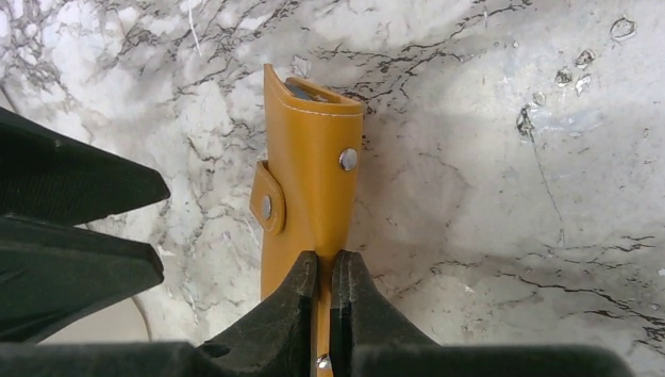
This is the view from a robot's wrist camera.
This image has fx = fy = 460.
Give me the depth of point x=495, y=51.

About 5.8 inches

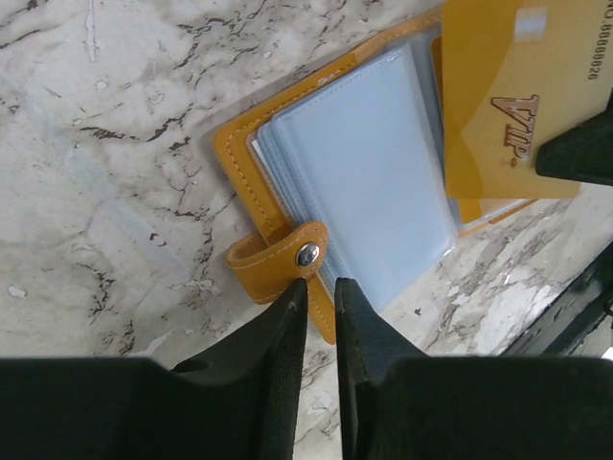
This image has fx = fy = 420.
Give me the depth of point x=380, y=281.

About 6.7 inches

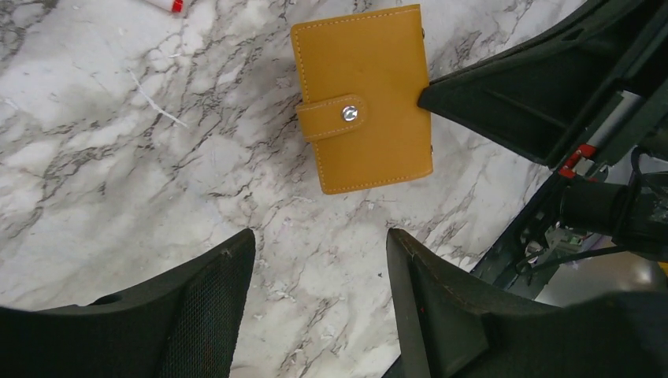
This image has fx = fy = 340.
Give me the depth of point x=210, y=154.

About 8.7 inches

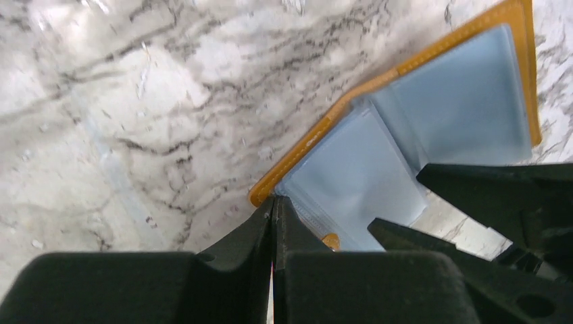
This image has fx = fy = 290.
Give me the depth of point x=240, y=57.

About 4.9 inches

